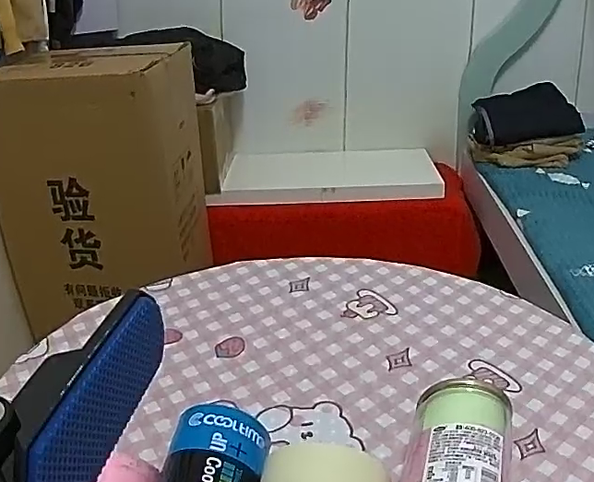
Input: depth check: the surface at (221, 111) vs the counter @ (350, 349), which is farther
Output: surface at (221, 111)
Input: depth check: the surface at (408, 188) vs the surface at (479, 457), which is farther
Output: surface at (408, 188)
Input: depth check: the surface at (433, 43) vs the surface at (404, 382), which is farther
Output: surface at (433, 43)
